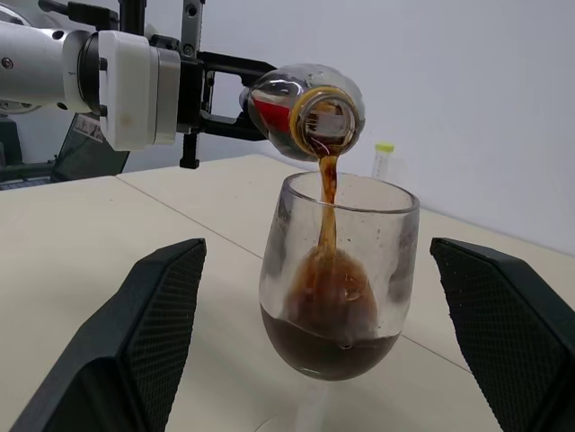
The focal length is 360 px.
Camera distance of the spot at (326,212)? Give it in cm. 14.2 centimeters
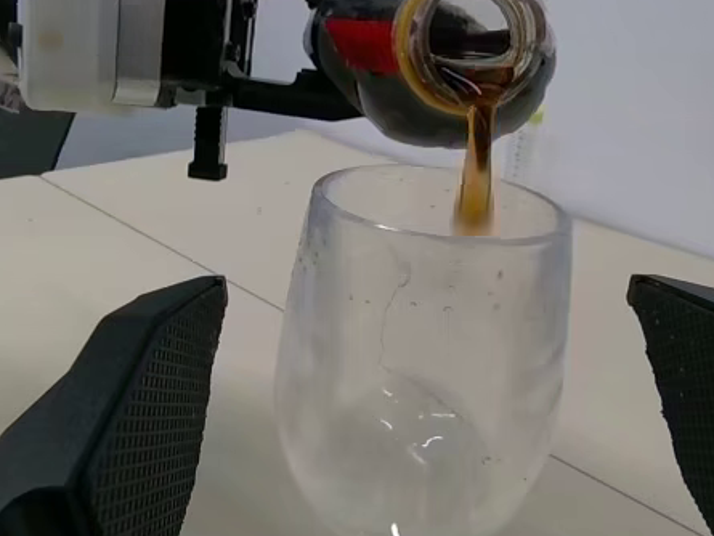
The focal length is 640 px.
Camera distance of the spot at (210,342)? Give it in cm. 9.7 centimeters
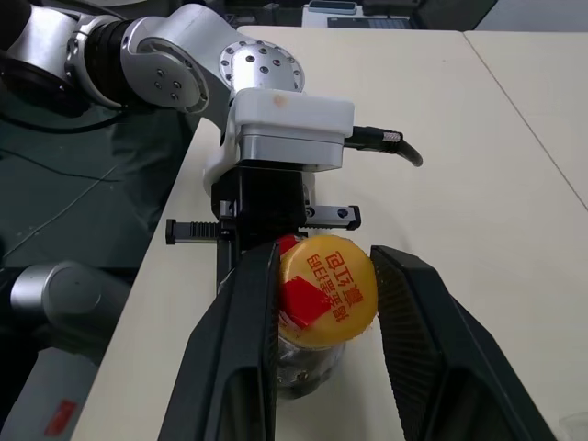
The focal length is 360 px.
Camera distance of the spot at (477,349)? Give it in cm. 6.2 centimeters
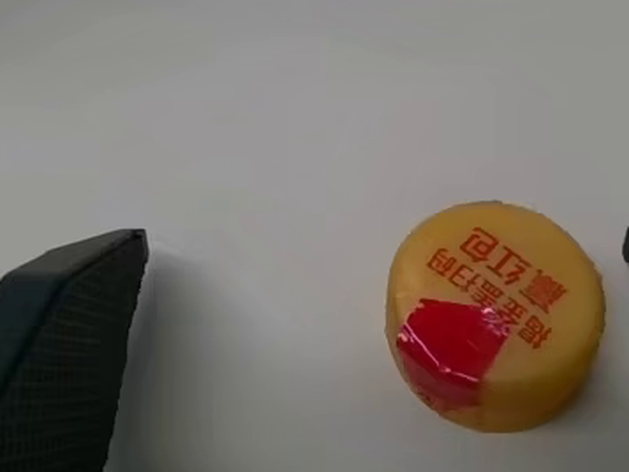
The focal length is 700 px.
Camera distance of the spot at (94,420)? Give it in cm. 8.0 centimeters
